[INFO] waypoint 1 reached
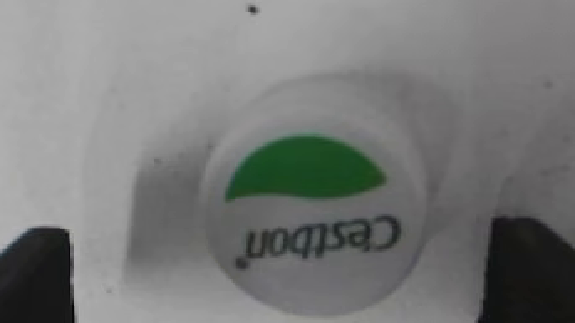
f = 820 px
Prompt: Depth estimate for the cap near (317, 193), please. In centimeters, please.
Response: About 11.0 cm.

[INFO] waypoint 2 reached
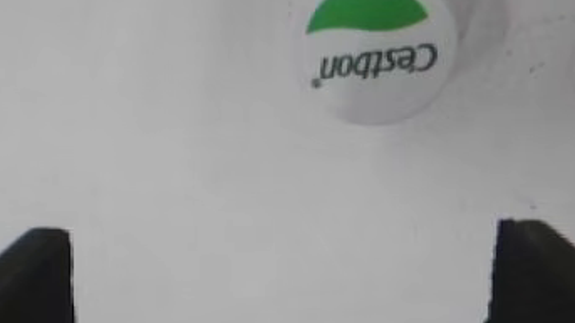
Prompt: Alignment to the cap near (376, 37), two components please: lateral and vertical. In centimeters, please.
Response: About 1.7 cm to the right and 2.5 cm up.

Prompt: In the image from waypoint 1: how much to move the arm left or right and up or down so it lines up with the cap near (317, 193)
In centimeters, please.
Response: The move is 0.4 cm to the right and 1.8 cm up.

